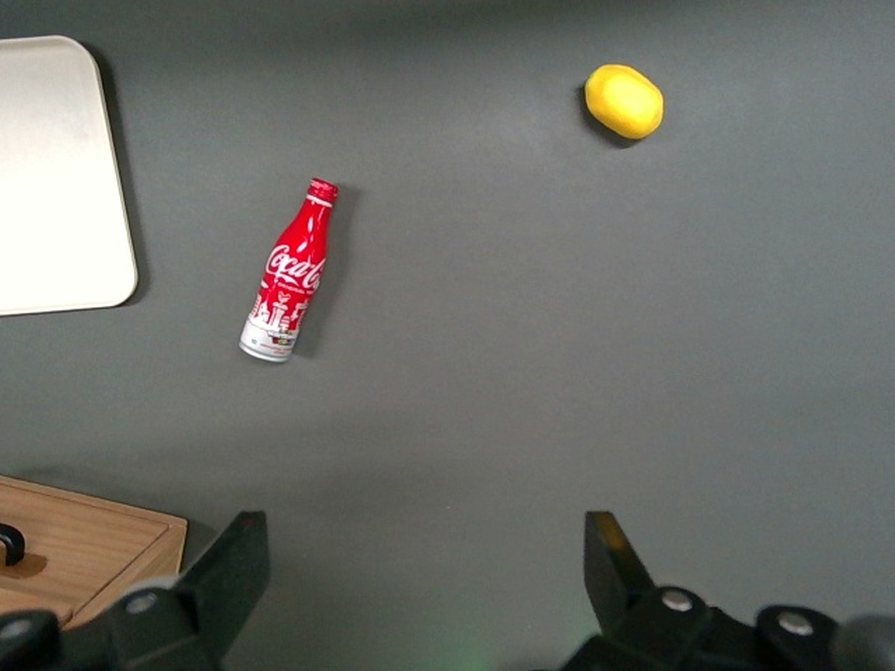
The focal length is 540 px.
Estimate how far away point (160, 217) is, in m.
0.57
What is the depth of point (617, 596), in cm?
10.7
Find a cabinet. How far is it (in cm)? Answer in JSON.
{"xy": [86, 554], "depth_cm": 53.7}
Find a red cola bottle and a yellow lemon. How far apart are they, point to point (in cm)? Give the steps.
Red cola bottle: at (288, 291), depth ≈ 54.3 cm
Yellow lemon: at (623, 101), depth ≈ 51.8 cm
Difference across the image ≈ 37.7 cm
Depth difference = 54.3 - 51.8 = 2.5 cm
Distance = sqrt(difference across the image^2 + depth difference^2) = sqrt(37.7^2 + 2.5^2) = 37.8 cm
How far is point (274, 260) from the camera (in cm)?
54.0
